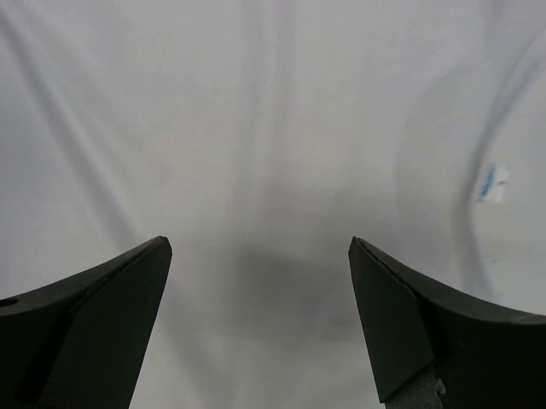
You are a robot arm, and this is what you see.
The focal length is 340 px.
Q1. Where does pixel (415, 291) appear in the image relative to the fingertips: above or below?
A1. In the image, pixel (415, 291) is below the fingertips.

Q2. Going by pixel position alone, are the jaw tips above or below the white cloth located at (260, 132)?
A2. In the camera image, the jaw tips are below the white cloth located at (260, 132).

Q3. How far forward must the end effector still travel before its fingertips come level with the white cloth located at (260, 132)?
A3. About 4.0 inches, forward only.

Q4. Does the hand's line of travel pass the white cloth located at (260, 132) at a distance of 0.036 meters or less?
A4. Yep.

